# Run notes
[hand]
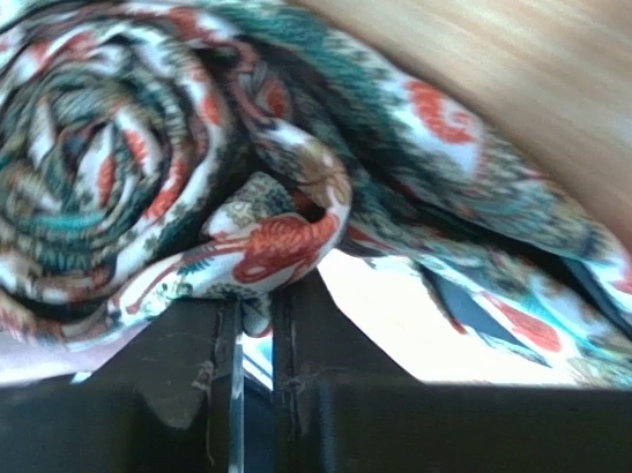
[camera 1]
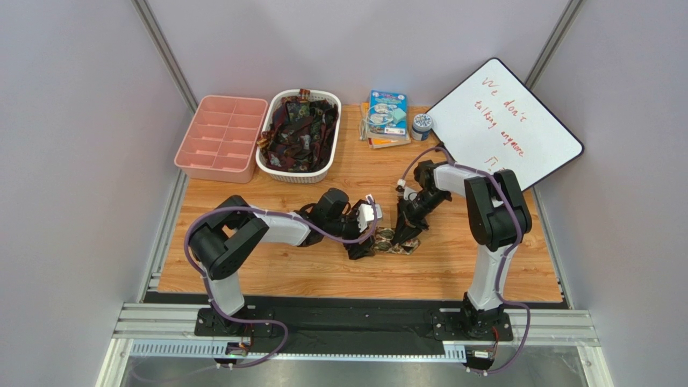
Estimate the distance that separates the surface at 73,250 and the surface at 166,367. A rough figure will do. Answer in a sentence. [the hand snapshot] The distance from the surface at 73,250 to the surface at 166,367 is 4 cm.
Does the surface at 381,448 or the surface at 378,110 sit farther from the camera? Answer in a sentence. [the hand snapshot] For the surface at 381,448 versus the surface at 378,110, the deeper object is the surface at 378,110.
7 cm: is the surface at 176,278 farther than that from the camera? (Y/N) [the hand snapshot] Y.
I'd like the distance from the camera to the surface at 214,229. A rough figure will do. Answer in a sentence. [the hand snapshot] The surface at 214,229 appears at a camera distance of 11 cm.
